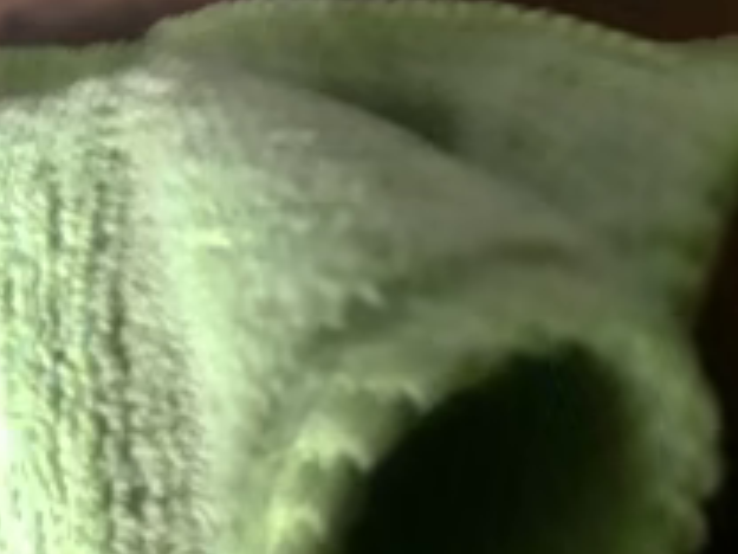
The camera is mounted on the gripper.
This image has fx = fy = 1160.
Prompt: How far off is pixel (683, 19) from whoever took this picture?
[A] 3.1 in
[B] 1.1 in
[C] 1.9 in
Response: [A]

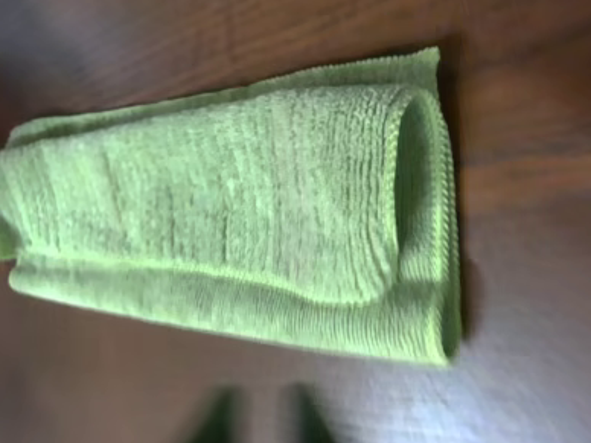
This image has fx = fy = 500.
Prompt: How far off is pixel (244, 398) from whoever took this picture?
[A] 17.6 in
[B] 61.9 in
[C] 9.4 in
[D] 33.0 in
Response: [C]

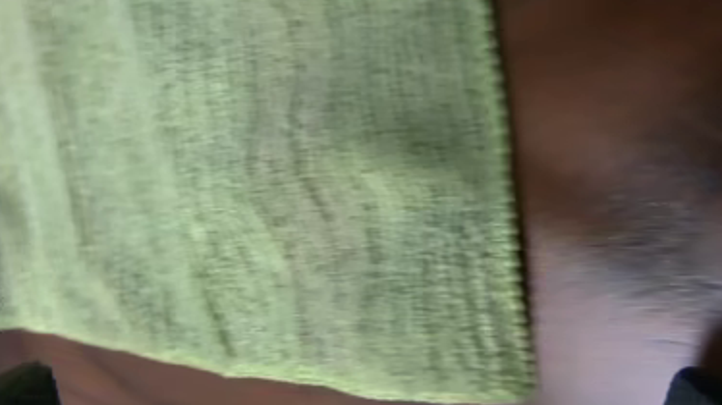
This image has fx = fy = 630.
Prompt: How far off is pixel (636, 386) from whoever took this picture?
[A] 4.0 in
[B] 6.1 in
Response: [A]

